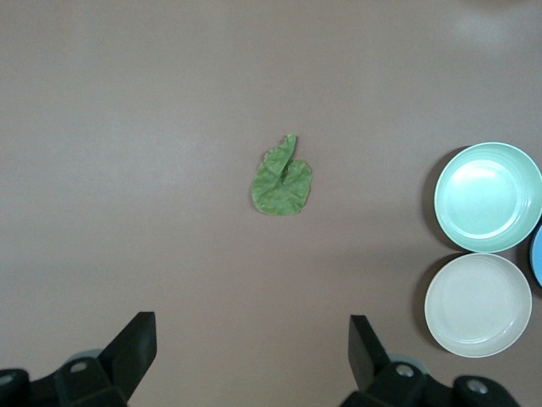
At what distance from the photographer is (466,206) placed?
0.601 meters

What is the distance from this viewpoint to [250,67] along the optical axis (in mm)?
585

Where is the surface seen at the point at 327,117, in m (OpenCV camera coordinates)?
(0.097, -0.162, 0.593)

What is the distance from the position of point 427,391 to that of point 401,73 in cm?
60.1

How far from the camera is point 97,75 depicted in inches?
22.97

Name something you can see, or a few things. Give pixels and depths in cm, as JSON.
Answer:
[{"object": "lettuce", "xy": [283, 180], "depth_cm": 59.7}]

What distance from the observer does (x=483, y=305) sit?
24.29 inches

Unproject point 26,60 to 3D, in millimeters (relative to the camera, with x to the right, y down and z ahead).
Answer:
(-440, -261, 581)

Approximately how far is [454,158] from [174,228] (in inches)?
20.38

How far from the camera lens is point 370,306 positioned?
622mm

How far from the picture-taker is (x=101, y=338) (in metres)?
0.623

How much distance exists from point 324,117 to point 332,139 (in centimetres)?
4.2

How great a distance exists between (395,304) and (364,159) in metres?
0.281

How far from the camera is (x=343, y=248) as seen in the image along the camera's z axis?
2.010 ft

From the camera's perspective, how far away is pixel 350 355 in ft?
0.489
